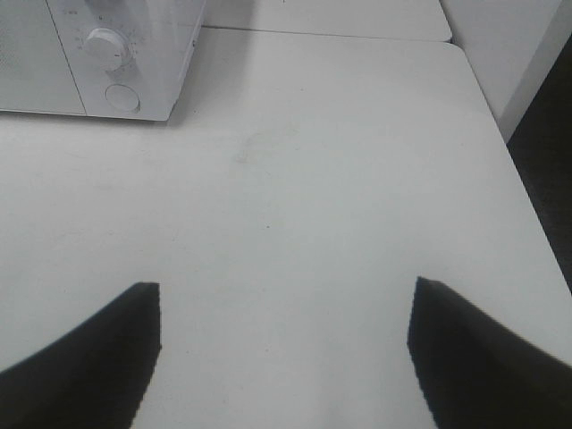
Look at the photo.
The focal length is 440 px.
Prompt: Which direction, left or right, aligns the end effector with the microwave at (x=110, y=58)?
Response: Left

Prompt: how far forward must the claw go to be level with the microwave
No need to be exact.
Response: About 357 mm

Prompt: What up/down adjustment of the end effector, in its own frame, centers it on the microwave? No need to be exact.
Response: 42 mm up

